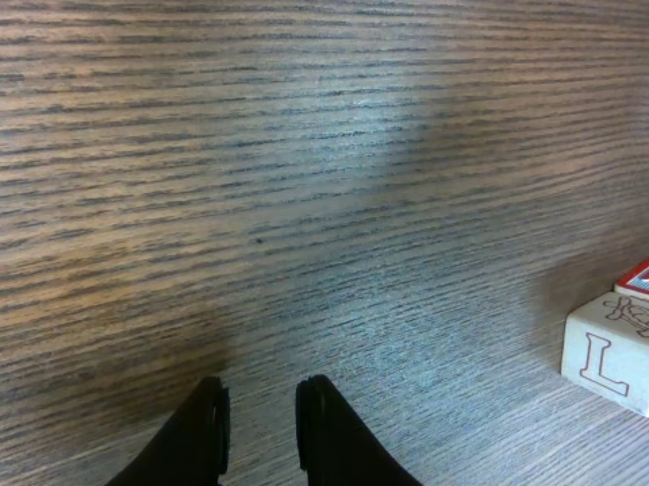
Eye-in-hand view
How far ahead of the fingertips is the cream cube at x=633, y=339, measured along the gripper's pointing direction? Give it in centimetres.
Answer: 4.9cm
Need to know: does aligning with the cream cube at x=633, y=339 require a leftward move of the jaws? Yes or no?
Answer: No
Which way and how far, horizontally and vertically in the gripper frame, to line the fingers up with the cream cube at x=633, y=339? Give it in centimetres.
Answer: Right 12.6cm, down 2.3cm
